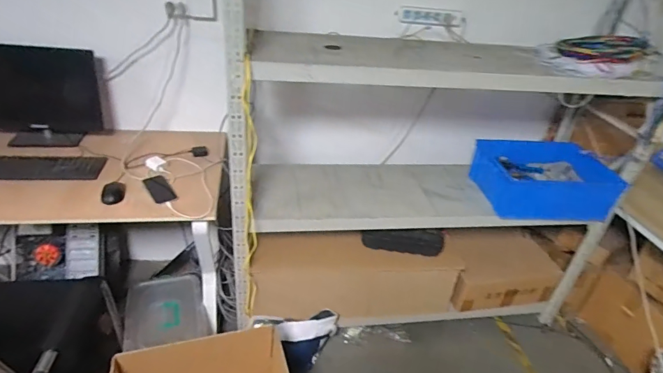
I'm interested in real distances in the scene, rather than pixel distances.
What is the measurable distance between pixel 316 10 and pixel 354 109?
1.590ft

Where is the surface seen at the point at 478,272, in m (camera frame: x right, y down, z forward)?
(0.642, 0.377, 1.754)

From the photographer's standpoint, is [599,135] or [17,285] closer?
[17,285]

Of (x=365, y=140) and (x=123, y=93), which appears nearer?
(x=123, y=93)

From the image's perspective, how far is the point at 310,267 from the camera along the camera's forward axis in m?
1.61

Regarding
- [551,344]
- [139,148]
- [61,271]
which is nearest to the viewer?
[139,148]

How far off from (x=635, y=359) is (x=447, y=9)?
1.75 m

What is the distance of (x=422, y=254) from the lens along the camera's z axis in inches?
65.38

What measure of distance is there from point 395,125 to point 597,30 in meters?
0.88

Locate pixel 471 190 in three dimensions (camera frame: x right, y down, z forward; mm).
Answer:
(604, 17, 1733)

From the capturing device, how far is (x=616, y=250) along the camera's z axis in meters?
1.91

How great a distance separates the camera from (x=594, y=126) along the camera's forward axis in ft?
5.98

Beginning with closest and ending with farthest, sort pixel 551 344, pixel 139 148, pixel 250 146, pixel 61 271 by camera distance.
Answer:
pixel 250 146 → pixel 139 148 → pixel 61 271 → pixel 551 344

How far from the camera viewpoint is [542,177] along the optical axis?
172.4cm

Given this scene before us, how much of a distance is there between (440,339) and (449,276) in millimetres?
313

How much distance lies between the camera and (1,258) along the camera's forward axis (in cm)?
169.1

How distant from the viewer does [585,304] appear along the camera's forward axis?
6.619 ft

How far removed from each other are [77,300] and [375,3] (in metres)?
1.44

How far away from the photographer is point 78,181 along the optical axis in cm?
132.8

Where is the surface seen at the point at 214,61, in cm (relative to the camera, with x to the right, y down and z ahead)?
(-47.1, -50.2, 161.6)

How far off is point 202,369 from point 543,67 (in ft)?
5.20

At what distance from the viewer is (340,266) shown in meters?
1.64

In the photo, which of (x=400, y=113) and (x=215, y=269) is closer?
(x=215, y=269)
